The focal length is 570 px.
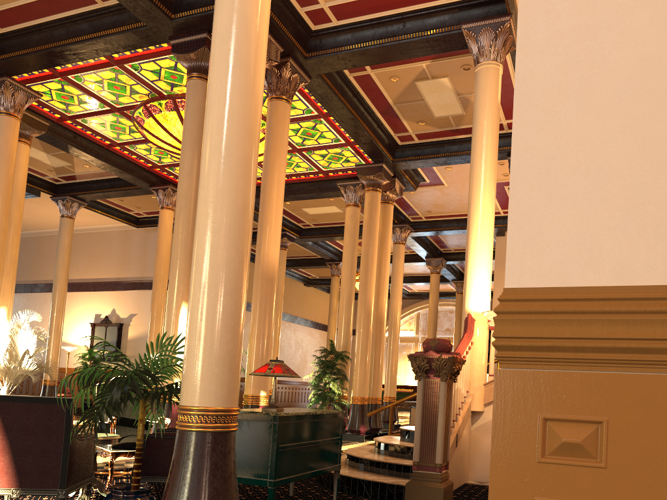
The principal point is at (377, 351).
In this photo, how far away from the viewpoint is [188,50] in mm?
7920

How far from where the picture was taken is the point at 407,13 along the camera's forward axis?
766 centimetres

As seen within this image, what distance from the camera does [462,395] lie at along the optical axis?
670 centimetres

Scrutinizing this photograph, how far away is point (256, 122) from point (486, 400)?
4.59m

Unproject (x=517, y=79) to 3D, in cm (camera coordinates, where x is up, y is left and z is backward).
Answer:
(70, -35, -145)

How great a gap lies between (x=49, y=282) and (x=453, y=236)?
47.4 ft

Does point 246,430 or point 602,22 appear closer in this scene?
point 602,22

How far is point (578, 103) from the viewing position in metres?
1.40

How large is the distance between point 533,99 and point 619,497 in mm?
993

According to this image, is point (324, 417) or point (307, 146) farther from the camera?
point (307, 146)

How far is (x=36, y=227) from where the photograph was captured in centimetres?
2041

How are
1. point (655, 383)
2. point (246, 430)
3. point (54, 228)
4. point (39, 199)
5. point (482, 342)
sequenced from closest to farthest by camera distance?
point (655, 383), point (246, 430), point (482, 342), point (39, 199), point (54, 228)

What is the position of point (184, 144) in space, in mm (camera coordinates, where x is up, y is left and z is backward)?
(2904, 2758, -7955)

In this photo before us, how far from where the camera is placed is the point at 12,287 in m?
10.5

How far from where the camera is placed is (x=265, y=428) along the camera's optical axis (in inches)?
172

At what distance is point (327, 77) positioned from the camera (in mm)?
8988

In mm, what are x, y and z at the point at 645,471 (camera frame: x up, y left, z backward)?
(-267, -598, -1257)

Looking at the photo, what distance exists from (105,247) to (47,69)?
431 inches

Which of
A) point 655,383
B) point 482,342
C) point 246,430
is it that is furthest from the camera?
point 482,342

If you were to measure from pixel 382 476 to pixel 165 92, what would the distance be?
27.1 feet

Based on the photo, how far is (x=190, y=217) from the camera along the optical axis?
7.88 m

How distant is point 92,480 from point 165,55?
721cm

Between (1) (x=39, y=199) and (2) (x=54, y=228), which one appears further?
(2) (x=54, y=228)
